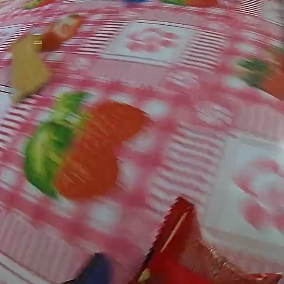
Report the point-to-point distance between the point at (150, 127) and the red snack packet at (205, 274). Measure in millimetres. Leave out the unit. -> 98
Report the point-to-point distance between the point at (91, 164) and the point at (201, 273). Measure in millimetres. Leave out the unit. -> 92
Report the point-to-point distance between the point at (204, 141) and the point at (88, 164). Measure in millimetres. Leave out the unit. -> 72
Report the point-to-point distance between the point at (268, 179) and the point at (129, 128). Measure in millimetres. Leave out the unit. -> 91
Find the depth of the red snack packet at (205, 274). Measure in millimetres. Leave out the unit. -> 90
